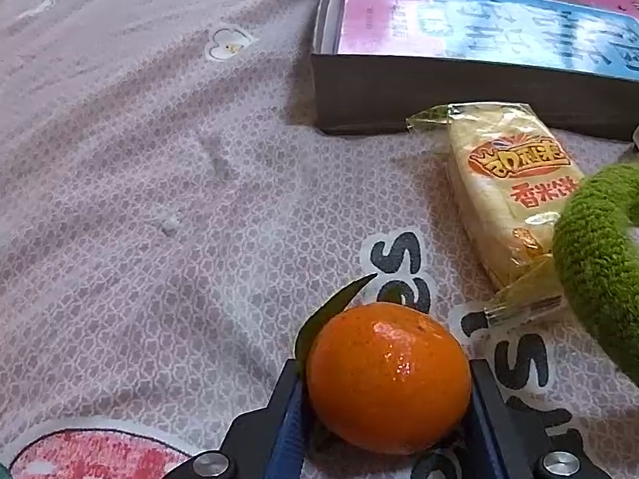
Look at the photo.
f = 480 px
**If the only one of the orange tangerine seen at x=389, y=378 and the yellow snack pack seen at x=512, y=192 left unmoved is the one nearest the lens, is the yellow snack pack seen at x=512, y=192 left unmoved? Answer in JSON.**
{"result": "no"}

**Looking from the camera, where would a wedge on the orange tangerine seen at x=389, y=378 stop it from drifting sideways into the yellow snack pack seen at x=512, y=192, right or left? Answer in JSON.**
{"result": "right"}

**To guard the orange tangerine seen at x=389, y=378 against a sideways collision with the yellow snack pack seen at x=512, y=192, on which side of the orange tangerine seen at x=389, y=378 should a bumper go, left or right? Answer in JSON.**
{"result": "right"}

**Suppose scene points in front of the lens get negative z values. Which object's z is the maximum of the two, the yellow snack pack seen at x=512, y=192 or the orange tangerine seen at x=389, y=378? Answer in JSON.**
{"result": "the orange tangerine"}

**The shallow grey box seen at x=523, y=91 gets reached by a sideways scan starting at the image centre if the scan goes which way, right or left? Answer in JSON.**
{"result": "right"}

